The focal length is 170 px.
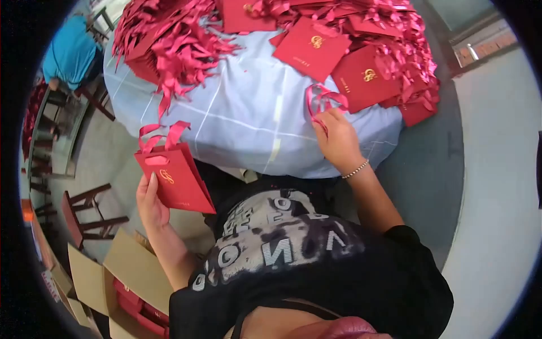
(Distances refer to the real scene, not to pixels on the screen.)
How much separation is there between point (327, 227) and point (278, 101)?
0.875 ft

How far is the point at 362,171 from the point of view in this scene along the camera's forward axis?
29.6 cm

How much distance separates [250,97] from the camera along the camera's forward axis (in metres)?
0.326

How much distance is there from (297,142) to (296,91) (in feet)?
0.379

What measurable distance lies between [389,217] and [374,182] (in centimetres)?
7.6

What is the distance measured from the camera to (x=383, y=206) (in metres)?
0.285

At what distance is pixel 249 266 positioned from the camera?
0.509ft

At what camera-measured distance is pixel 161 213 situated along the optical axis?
27.0 centimetres

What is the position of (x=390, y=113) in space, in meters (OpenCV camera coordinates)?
(0.304, -0.163, 0.418)

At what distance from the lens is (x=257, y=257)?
16.3 centimetres

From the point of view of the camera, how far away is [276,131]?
33.9 cm

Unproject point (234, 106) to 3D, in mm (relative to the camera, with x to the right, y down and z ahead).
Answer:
(-100, -123, 315)

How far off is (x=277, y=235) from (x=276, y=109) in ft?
0.814

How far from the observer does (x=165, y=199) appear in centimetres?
28.3

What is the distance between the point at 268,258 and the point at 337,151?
0.216 m

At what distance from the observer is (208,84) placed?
0.311m

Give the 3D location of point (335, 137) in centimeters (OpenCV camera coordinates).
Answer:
(8.8, -5.8, 29.9)
